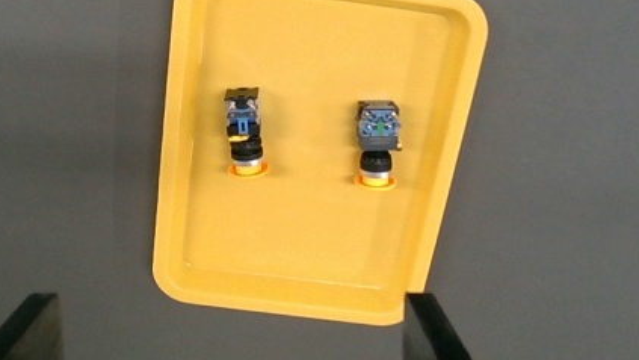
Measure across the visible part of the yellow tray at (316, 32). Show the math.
Physical size ≈ 26.4 cm
Edges: (164, 126), (454, 165)
Size in the image = √((454 − 164)² + (165 − 126)²) = 293 px
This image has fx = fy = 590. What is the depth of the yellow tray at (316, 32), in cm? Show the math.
Distance from the camera = focal length × physical size ÷ size in the image = 590 × 26.4 ÷ 293 = 53.2 cm
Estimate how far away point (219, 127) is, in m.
0.55
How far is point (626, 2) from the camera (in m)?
0.51
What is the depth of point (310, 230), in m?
0.58
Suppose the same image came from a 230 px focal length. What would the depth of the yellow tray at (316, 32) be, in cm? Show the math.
Distance from the camera = focal length × physical size ÷ size in the image = 230 × 26.4 ÷ 293 = 20.7 cm
